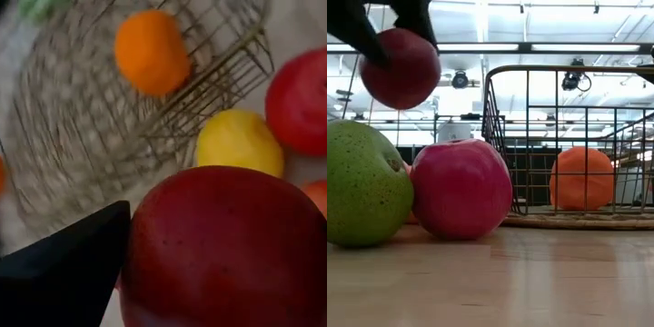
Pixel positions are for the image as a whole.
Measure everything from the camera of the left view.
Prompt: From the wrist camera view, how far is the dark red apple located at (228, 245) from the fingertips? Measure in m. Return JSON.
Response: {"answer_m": 0.023}

